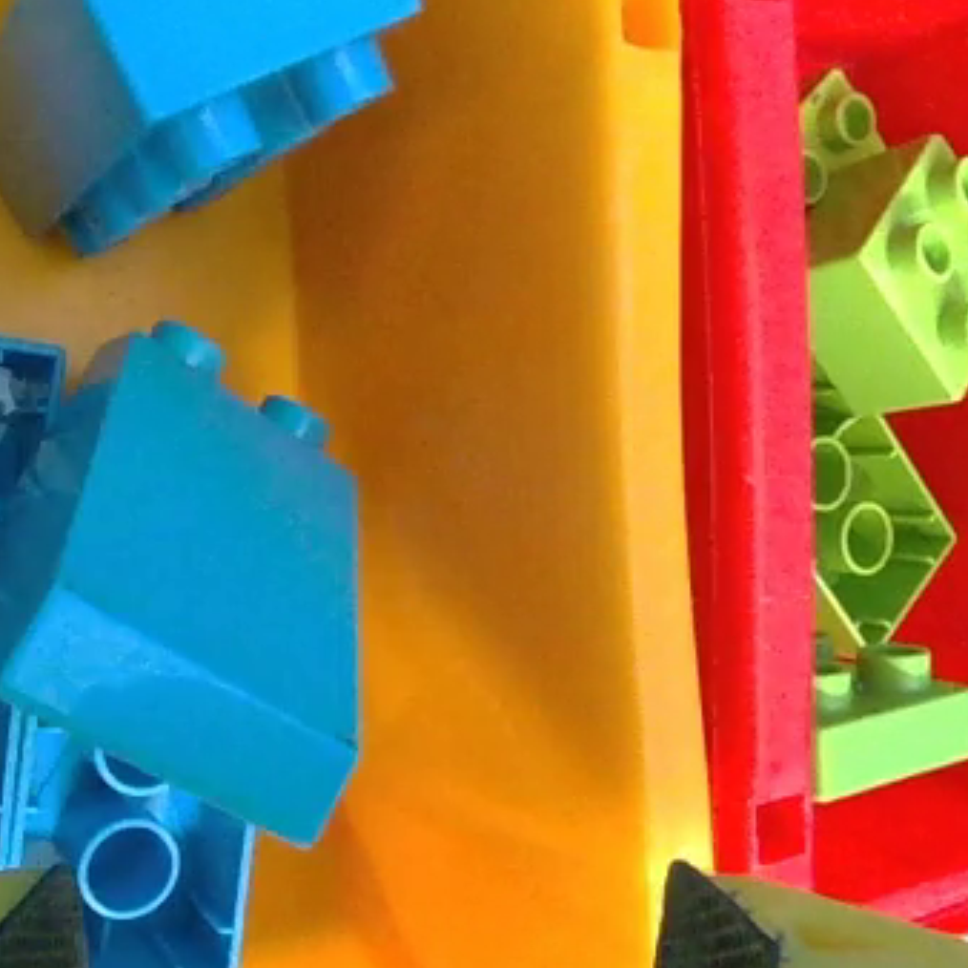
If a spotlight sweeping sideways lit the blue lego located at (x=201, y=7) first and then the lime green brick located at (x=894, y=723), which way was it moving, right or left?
right
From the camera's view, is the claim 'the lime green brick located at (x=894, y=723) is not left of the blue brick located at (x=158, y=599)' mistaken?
no
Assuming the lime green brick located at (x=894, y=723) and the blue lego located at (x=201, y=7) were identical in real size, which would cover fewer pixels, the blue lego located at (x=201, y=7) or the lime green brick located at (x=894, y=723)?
the lime green brick
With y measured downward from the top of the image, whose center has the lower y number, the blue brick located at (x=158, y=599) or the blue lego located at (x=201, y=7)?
the blue lego
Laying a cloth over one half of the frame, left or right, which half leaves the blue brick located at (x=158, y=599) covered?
left
